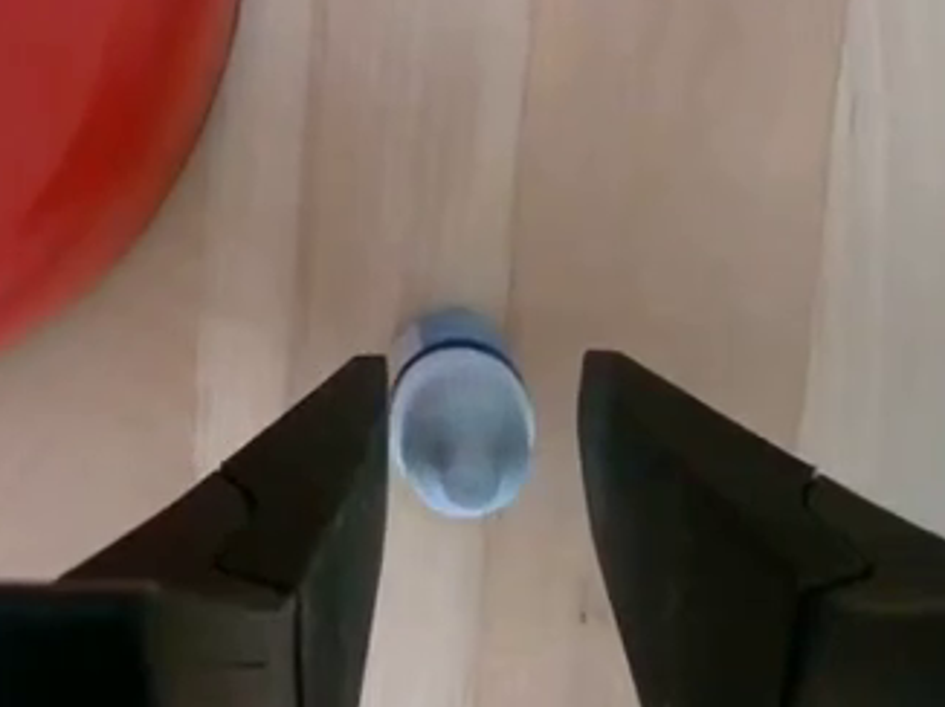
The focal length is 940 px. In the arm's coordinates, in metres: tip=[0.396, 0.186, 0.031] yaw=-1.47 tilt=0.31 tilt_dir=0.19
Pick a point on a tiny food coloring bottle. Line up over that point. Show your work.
Tiny food coloring bottle: pixel (462, 424)
Going straight down, the gripper lands at: (491, 386)
Error right in the picture ~ -0.003 m
Error up in the picture ~ -0.004 m
Picture right, in the arm's axes = (cos(yaw), sin(yaw)) = (cos(-1.47), sin(-1.47)) = (0.101, -0.995)
Picture up, in the arm's axes = (-sin(yaw), cos(yaw)) = (0.995, 0.101)
Move = error right * picture right + error up * picture up = -0.003 * (0.101, -0.995) + (-0.004) * (0.995, 0.101) = (-0.004, 0.003) m
Goal = tip + move = (0.396, 0.186) + (-0.004, 0.003) = (0.392, 0.189) m
Distance to move = sqrt((-0.004)**2 + 0.003**2) = 0.005 m
Already lined up (within 0.02 m)? 0.005 < 0.02, so yes
